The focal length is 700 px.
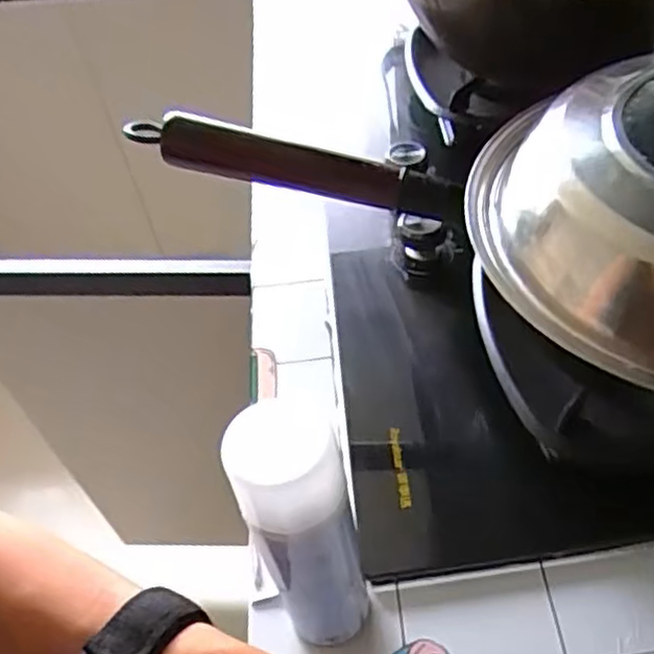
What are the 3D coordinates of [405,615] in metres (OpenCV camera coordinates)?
(0.051, 0.191, 0.441)

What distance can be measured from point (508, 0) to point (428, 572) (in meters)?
0.48

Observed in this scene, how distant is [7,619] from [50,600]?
1.5 centimetres

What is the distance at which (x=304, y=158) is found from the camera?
0.47m

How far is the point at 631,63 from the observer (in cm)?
46.6

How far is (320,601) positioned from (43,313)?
1.900 ft

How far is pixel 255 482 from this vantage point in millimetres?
302

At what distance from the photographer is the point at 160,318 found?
829mm

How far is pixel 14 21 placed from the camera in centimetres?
160.4

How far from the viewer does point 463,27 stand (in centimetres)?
68.9

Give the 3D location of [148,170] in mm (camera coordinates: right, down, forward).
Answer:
(-400, -353, 1732)

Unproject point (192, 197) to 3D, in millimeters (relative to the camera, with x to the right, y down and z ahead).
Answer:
(-304, -295, 1736)

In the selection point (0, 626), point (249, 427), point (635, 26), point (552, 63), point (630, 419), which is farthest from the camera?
point (552, 63)

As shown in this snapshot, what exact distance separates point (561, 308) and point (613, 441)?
0.15 meters

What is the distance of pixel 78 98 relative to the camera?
1.67 meters

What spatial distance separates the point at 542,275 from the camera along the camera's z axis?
404 mm

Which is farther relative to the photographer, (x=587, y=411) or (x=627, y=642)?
(x=587, y=411)

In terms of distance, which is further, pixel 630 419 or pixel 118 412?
pixel 118 412

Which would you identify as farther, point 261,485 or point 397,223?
point 397,223

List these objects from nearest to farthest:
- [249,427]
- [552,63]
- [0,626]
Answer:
1. [0,626]
2. [249,427]
3. [552,63]

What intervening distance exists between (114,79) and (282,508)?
58.27 inches

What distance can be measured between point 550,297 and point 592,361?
0.180 feet

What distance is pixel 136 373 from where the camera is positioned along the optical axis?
859mm
